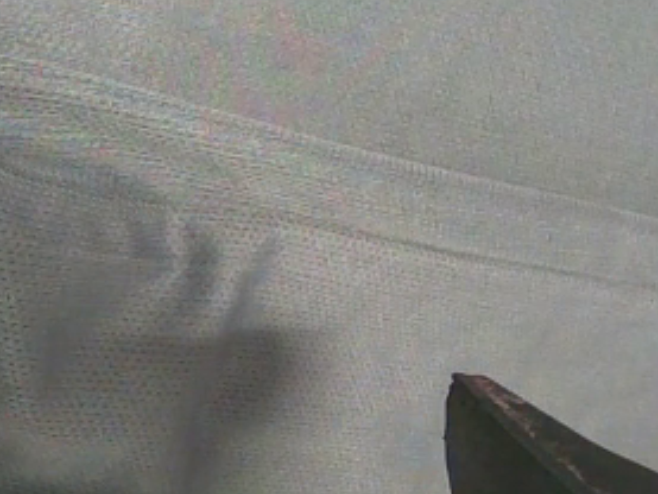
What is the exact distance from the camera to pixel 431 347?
0.21 meters

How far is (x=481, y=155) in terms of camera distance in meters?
0.20

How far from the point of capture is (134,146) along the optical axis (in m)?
0.16

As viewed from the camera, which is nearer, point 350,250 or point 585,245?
point 350,250

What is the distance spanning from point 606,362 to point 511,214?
0.06 meters

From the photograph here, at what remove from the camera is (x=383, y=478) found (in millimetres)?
208

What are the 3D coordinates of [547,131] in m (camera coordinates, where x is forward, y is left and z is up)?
(0.213, -0.047, 0.025)

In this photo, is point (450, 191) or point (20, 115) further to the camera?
point (450, 191)

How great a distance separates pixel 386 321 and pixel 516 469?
0.08 m

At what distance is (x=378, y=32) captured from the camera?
183 mm

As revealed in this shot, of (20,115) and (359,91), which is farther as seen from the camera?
(359,91)

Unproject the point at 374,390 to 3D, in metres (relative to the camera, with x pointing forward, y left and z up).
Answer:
(0.202, -0.009, -0.030)

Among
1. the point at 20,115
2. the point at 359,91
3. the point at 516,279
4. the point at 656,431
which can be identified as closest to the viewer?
the point at 20,115

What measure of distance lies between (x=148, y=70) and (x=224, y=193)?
2.6 cm

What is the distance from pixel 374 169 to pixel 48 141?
67mm

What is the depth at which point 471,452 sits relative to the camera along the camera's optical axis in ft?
0.46

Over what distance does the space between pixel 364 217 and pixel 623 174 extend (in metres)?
0.07

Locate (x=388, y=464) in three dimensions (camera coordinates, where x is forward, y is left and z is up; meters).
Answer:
(0.208, -0.013, -0.047)

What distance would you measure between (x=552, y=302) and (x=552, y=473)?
125 millimetres

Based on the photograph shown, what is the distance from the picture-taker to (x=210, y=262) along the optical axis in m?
0.17

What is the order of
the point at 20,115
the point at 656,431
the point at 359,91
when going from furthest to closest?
the point at 656,431 → the point at 359,91 → the point at 20,115

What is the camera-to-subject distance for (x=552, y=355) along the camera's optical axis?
232 millimetres

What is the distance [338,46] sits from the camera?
0.18 meters
